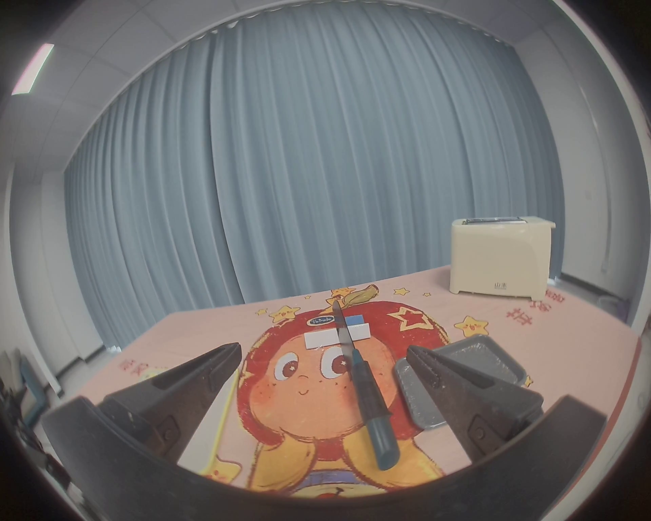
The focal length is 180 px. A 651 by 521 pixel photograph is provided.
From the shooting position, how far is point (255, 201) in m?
0.909

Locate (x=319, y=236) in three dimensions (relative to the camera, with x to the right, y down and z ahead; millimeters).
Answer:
(-35, -137, 982)

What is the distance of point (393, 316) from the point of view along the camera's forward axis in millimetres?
337

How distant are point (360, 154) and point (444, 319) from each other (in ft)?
2.908

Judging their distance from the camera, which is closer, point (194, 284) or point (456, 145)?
point (456, 145)

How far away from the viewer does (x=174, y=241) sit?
3.213 ft

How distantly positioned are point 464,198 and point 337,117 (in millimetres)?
891

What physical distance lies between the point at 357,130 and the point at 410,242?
70.2 centimetres

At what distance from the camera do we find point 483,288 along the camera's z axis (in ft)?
0.996

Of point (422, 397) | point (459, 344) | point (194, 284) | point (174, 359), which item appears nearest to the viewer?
point (422, 397)

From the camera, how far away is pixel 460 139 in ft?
2.570

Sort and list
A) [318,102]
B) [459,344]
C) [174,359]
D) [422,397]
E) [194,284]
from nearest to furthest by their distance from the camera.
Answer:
[422,397]
[459,344]
[174,359]
[318,102]
[194,284]

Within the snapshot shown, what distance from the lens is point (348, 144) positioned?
2.752ft

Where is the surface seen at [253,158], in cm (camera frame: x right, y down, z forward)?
(-40.2, -57.5, 85.9)

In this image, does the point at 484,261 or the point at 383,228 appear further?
the point at 383,228

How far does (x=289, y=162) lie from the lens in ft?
2.864

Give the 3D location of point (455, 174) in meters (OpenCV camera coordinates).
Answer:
(0.786, -0.523, 0.849)

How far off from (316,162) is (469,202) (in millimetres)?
963

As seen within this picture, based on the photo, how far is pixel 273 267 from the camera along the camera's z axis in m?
1.011

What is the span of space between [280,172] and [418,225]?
0.855 m

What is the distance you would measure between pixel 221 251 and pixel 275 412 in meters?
1.011

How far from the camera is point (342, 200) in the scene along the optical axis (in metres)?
0.925

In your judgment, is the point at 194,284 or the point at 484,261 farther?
the point at 194,284
